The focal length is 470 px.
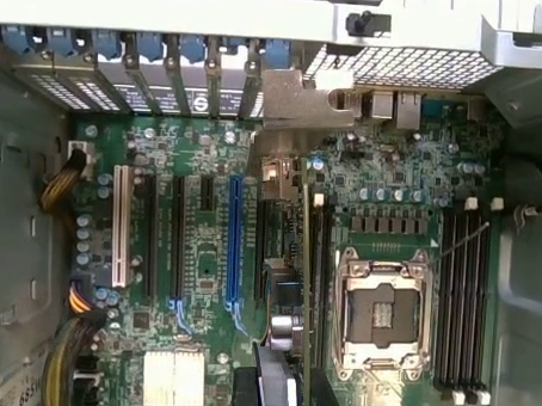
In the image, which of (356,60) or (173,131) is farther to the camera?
(173,131)

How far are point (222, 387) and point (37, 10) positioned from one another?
272 millimetres

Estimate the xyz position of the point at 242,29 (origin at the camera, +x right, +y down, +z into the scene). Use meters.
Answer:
(-0.012, -0.071, 0.199)

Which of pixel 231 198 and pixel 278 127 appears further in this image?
pixel 231 198

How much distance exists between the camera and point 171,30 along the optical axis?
0.197m

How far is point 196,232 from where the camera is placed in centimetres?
34.3

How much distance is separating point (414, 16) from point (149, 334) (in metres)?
0.266

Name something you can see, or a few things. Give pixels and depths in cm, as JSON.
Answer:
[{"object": "CPU socket", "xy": [383, 311], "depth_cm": 35.8}, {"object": "gpu", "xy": [282, 294], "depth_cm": 16.1}]

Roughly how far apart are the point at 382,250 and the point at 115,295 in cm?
20.1

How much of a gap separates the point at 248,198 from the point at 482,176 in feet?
0.593

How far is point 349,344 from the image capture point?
0.352 meters

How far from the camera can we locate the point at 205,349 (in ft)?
1.125

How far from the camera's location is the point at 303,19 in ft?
0.664

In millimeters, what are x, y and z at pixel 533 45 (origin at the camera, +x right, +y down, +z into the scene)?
(124, -74, 235)

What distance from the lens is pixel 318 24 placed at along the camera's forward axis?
203 millimetres

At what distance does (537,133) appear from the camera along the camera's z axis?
1.089ft

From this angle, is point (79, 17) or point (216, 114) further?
point (216, 114)

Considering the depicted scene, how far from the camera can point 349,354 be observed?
35.3cm
